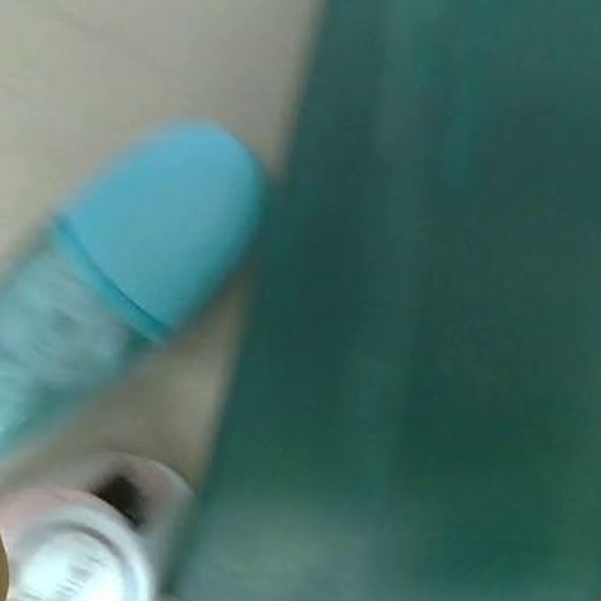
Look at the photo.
<question>What left-right and up-down translation of the end effector aligns it with the blue correction-tape dispenser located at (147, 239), leaving depth alone? In millimeters, please.</question>
<answer>35 millimetres to the left, then 29 millimetres up</answer>
<question>How far must I translate sideways so my jaws align with the translucent green case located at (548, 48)? In millimeters, please.</question>
<answer>29 millimetres to the right</answer>
<question>Do the fingers need to come up or go down in the wrist cam's view to aim at the translucent green case?</question>
<answer>Up</answer>
<question>what's the forward distance to the translucent green case from the fingertips along the tool axis
In millimeters, please.</question>
<answer>42 millimetres</answer>
